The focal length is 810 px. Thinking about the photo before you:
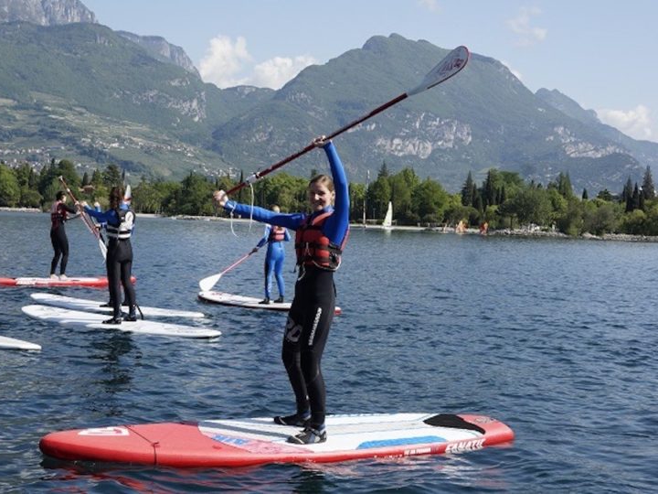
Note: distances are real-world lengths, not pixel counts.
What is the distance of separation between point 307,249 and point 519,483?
165 inches

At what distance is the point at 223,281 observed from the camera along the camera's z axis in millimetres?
41347

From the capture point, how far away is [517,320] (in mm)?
30366

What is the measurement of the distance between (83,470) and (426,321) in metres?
19.4

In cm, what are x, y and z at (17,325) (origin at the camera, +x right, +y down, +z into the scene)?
(-800, 201, 2075)

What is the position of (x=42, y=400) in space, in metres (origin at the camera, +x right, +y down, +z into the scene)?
(-4.73, 2.53, 13.35)

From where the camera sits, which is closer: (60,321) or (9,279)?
(60,321)

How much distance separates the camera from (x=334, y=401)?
48.6 ft

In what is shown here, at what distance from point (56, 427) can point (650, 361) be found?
1613 cm

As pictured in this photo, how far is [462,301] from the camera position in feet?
121

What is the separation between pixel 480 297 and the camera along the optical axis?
39.3 m

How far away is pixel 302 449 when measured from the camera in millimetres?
10714

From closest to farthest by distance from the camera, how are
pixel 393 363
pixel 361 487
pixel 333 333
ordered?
pixel 361 487 → pixel 393 363 → pixel 333 333

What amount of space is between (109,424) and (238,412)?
87.3 inches

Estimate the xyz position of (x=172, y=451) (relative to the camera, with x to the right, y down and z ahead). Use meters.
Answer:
(-1.99, 2.60, 10.30)

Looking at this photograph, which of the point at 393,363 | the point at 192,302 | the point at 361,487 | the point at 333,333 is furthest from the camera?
the point at 192,302

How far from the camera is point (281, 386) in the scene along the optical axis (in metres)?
15.7

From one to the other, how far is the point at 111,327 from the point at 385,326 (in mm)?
9472

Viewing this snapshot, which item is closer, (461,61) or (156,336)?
(461,61)

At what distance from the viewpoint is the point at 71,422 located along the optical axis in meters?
12.3

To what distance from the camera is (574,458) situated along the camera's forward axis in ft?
39.7

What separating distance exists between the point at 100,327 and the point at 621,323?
66.6 ft

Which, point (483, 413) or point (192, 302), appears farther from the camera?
point (192, 302)
